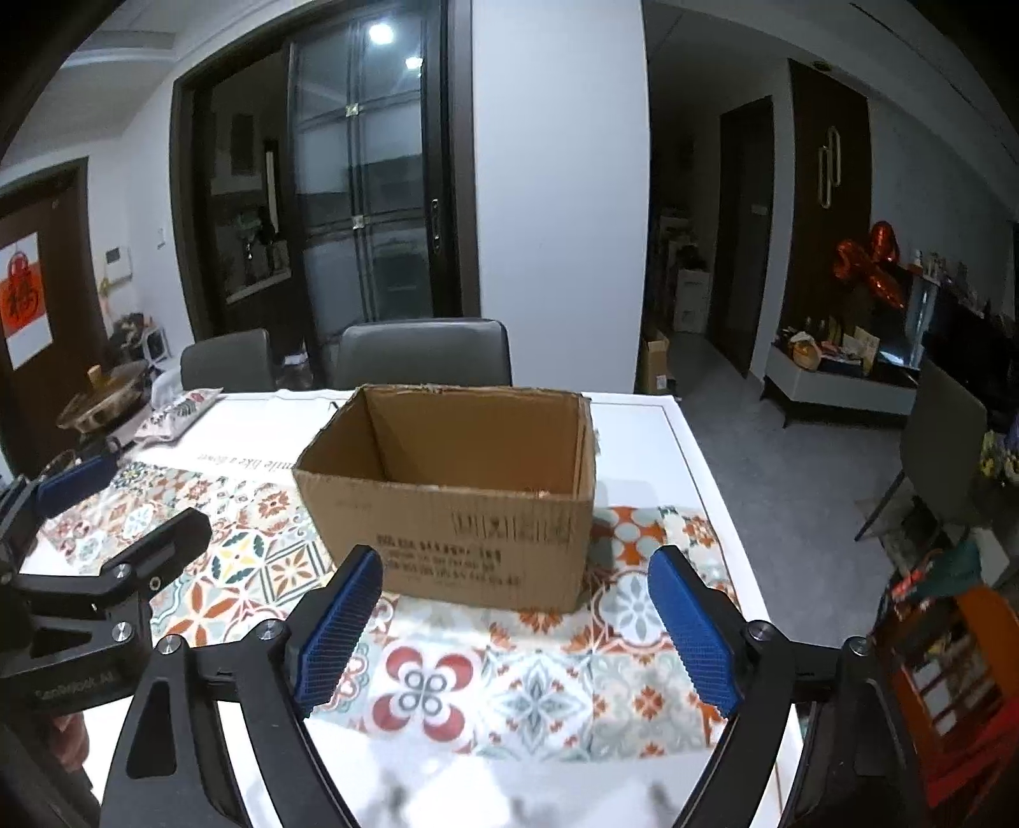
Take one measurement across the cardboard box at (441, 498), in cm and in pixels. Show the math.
Physical span ~ 19.9 cm
Edge pixels: (433, 598), (452, 387)
Span in pixels = sqrt((452 - 433)**2 + (598 - 387)**2) = 212 px
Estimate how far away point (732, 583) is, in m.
0.338
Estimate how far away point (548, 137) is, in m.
1.009
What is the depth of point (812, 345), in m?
1.660
